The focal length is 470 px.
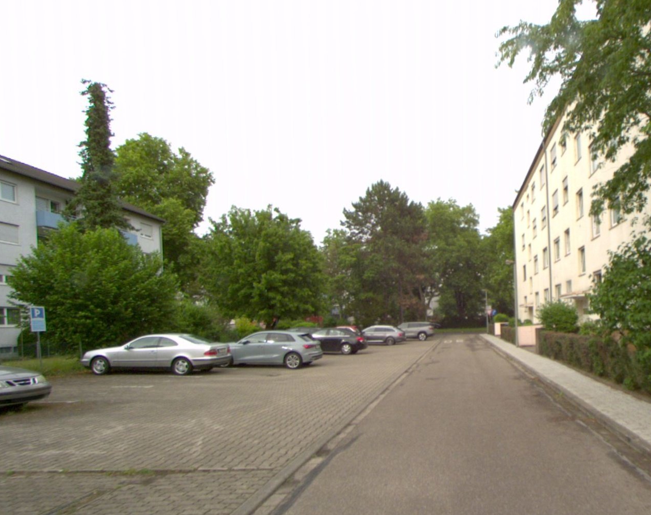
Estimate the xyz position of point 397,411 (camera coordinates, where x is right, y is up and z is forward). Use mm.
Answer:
(1366, -2863, 8549)

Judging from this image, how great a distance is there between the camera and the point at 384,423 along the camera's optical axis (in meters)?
7.59

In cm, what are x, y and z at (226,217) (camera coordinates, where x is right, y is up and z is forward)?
(-637, 262, 3728)

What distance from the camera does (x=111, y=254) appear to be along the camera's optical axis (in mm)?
20833

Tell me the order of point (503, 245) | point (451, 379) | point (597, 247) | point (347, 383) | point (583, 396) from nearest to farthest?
point (583, 396), point (451, 379), point (347, 383), point (597, 247), point (503, 245)

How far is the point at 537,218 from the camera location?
32.4m

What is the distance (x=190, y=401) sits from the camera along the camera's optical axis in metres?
11.8

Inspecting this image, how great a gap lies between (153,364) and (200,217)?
155 ft

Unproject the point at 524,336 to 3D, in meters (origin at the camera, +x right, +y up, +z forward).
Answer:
(10.36, -3.93, 22.57)

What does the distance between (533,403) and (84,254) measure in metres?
17.7

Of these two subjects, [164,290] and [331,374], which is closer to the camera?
[331,374]

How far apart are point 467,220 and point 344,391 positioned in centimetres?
6126

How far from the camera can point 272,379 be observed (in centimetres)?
1671

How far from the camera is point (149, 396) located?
13.1m

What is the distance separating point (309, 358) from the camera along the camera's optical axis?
18323 mm

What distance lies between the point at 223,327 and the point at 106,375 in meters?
12.0

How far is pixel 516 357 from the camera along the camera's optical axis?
57.7 ft

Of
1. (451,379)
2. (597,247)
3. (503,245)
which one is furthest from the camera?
(503,245)

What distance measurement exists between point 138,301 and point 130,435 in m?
12.7

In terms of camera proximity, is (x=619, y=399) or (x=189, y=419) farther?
(x=189, y=419)

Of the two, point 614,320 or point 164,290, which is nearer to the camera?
point 614,320

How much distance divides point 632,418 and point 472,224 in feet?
225

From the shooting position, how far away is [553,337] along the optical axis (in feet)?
45.7
